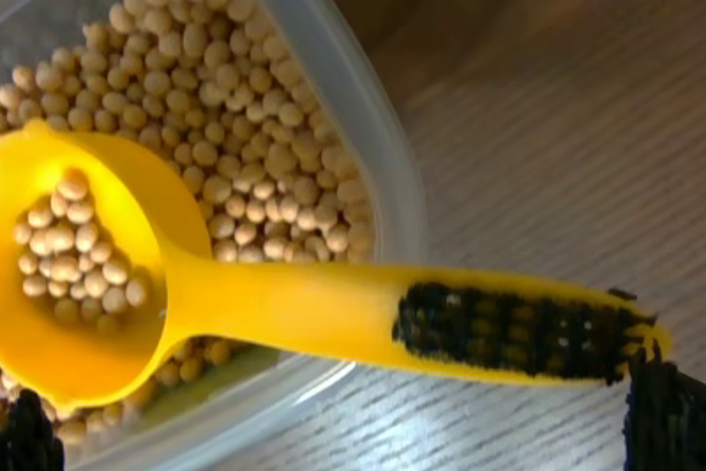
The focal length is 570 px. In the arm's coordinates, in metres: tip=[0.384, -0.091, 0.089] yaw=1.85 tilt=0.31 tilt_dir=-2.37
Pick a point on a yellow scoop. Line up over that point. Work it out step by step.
Yellow scoop: pixel (535, 336)
Where the gripper would land: (342, 366)
Gap right in the picture ≈ 0.038 m
Gap up in the picture ≈ 0.012 m
Picture right, in the arm's axes = (cos(yaw), sin(yaw)) = (cos(1.85), sin(1.85)) = (-0.276, 0.961)
Picture up, in the arm's axes = (-sin(yaw), cos(yaw)) = (-0.961, -0.276)
Move = gap right × picture right + gap up × picture up = 0.038 × (-0.276, 0.961) + 0.012 × (-0.961, -0.276) = (-0.022, 0.033) m
Goal = tip + move = (0.384, -0.091) + (-0.022, 0.033) = (0.362, -0.058) m
Distance to move = √((-0.022)² + 0.033²) = 0.040 m
Lined up before moving (within 0.02 m)? 0.040 ≥ 0.02, so no
